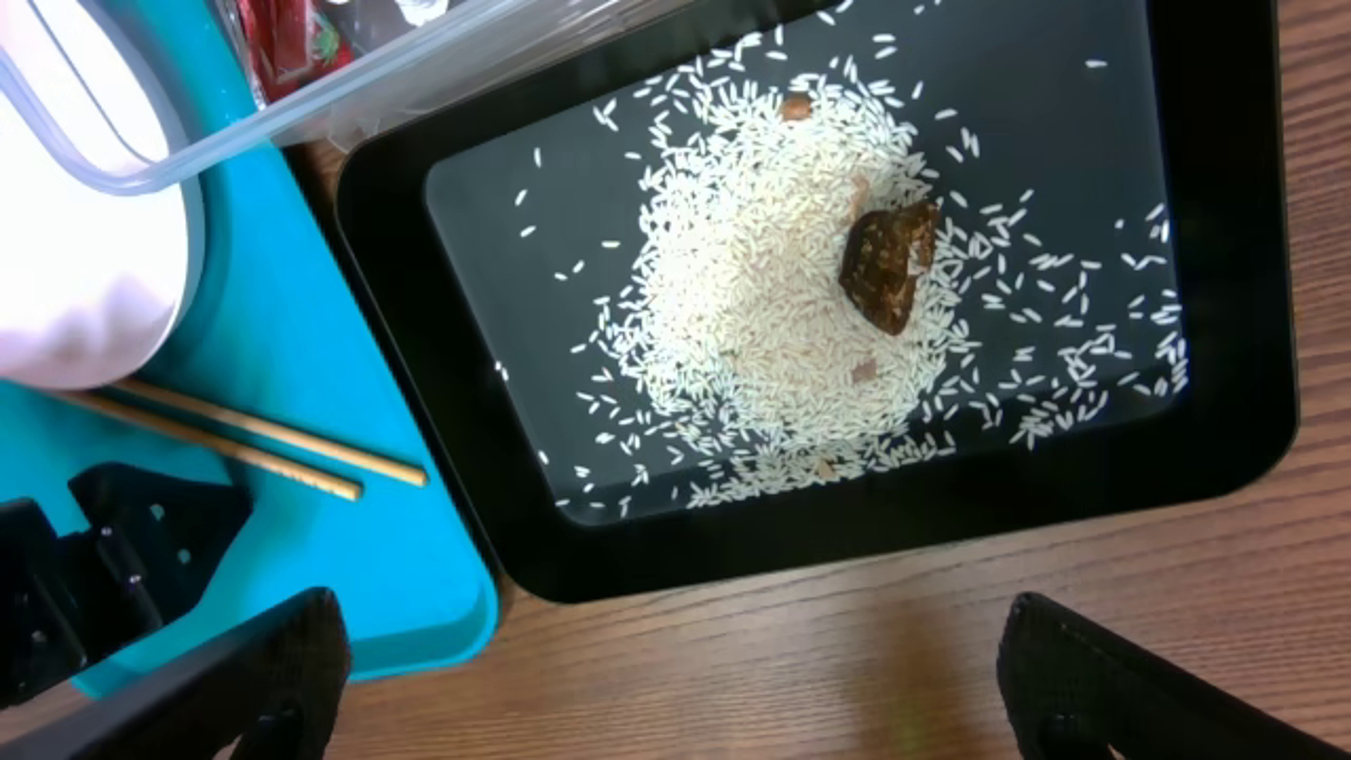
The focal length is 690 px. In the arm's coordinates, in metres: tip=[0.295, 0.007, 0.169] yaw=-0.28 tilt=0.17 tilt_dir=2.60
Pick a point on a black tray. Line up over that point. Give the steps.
Black tray: at (1193, 450)
Spot straight below the gripper: (749, 298)
Offset right in the picture: about 0.154 m
Offset up in the picture: about -0.042 m
Picture right, in the arm's axes = (cos(yaw), sin(yaw)) = (cos(-0.28), sin(-0.28)) = (0.961, -0.276)
Picture up, in the arm's axes = (-sin(yaw), cos(yaw)) = (0.276, 0.961)
Move = offset right * picture right + offset up * picture up = 0.154 * (0.961, -0.276) + (-0.042) * (0.276, 0.961) = (0.136, -0.083) m
Target = tip + move = (0.295, 0.007) + (0.136, -0.083) = (0.431, -0.076) m
Distance to move = sqrt(0.136^2 + (-0.083)^2) = 0.159 m
Lined up before moving (within 0.02 m)? 0.159 >= 0.02, so no
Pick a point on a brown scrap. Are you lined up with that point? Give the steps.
Brown scrap: at (893, 235)
Spot straight below the gripper: (749, 298)
Offset right in the picture: about 0.045 m
Offset up in the picture: about 0.029 m
Picture right, in the arm's axes = (cos(yaw), sin(yaw)) = (cos(-0.28), sin(-0.28)) = (0.961, -0.276)
Picture up, in the arm's axes = (-sin(yaw), cos(yaw)) = (0.276, 0.961)
Move = offset right * picture right + offset up * picture up = 0.045 * (0.961, -0.276) + 0.029 * (0.276, 0.961) = (0.051, 0.015) m
Target = tip + move = (0.295, 0.007) + (0.051, 0.015) = (0.346, 0.022) m
Distance to move = sqrt(0.051^2 + 0.015^2) = 0.053 m
Lined up (within 0.02 m)? 0.053 >= 0.02, so no
